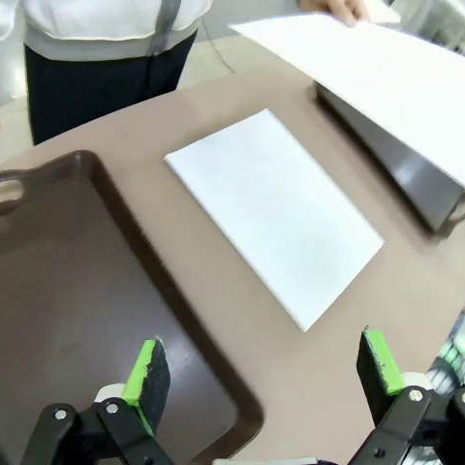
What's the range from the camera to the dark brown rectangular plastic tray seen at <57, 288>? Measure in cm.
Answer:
33.6 cm
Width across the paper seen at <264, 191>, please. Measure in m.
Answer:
0.293 m
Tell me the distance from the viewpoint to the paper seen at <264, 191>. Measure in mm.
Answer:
495 mm
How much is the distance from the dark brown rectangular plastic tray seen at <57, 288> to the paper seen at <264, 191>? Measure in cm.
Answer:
30.3 cm
